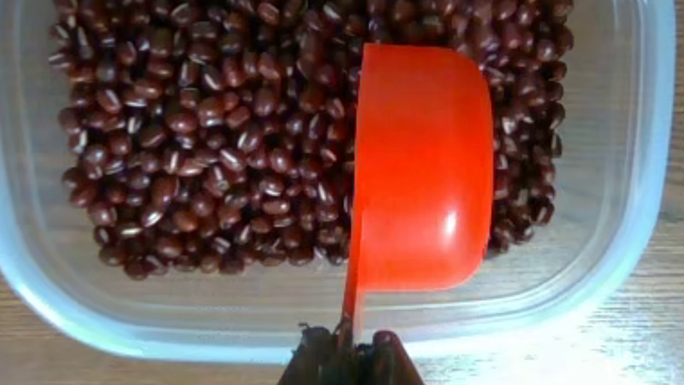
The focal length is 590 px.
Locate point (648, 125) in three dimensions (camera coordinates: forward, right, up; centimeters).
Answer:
(13.1, 7.1, 1.6)

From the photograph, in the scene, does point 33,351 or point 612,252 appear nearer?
point 612,252

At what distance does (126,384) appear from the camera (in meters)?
0.232

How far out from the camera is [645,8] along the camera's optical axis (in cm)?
12.5

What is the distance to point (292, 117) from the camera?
0.501 ft

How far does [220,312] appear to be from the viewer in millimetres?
224

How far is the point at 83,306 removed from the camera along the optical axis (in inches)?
5.73

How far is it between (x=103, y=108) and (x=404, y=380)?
115mm

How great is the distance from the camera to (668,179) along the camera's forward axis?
0.211 metres

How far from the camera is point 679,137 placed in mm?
207

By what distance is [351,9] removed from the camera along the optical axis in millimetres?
148

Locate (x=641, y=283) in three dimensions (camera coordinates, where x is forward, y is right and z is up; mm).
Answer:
(221, 114, -34)

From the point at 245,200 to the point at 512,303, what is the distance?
0.375 ft

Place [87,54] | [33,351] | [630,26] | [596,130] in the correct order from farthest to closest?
[33,351] > [596,130] > [87,54] > [630,26]

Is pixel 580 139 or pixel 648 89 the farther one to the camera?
pixel 580 139

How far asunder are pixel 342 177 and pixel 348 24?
1.57 inches

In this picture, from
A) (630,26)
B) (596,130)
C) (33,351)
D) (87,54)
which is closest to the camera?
(630,26)

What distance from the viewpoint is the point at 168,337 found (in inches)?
5.82

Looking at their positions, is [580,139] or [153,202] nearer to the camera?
[153,202]

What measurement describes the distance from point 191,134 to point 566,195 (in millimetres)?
136

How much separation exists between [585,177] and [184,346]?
0.149 metres

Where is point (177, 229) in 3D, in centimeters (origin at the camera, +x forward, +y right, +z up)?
(16.3, -4.5, -1.0)

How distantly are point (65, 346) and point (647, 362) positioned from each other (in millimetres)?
223
